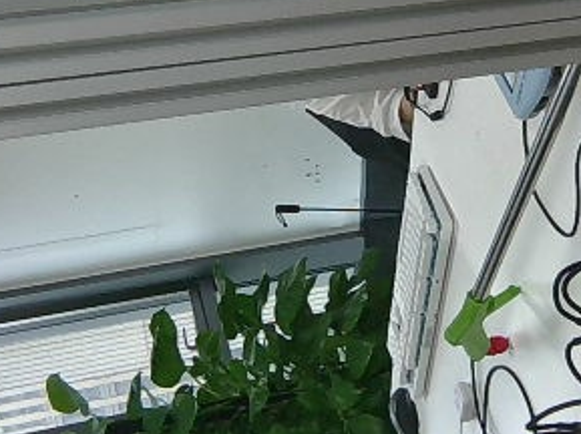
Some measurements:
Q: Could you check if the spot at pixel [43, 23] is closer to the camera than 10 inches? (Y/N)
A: N.
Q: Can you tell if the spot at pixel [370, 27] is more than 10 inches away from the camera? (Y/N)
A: Y.
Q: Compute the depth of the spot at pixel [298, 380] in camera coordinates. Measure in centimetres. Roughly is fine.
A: 312 centimetres.
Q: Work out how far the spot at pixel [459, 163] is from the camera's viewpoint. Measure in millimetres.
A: 1248 millimetres.
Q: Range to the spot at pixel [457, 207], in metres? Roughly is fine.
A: 1.28 metres.
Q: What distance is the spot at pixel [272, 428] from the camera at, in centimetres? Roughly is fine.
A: 310 centimetres.
